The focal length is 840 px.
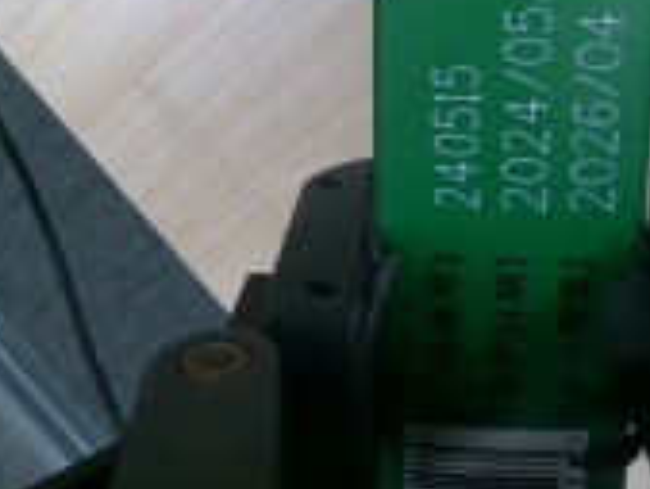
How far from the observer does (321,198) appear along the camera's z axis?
99 millimetres

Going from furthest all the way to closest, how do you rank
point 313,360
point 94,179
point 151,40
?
point 94,179 > point 151,40 > point 313,360

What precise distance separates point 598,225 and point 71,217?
1.004m

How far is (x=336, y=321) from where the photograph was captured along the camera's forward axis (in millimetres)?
77

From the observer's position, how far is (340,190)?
0.103m

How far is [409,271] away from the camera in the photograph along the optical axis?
89mm

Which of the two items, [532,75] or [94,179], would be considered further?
[94,179]

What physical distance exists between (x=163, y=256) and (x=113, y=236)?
0.218ft

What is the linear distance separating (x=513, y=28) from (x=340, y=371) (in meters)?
0.037

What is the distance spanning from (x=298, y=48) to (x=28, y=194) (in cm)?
86.1

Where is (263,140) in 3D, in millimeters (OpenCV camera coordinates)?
(-18, -33, 263)

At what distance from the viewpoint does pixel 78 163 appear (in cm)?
100.8

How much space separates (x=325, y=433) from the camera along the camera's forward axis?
0.081 meters

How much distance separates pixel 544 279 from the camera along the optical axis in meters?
0.087

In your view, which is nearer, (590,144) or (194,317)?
(590,144)

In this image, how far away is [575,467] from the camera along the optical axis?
9.2cm

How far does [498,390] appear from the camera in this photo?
0.299ft

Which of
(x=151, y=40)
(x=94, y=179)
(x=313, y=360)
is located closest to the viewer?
(x=313, y=360)

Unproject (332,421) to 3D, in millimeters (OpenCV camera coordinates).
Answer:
(1, 17, 80)

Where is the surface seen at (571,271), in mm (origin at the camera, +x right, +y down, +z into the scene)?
(26, 3, 87)

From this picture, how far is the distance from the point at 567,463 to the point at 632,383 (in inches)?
0.47

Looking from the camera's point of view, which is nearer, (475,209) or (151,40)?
(475,209)

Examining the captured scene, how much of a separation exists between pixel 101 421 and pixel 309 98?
0.946m
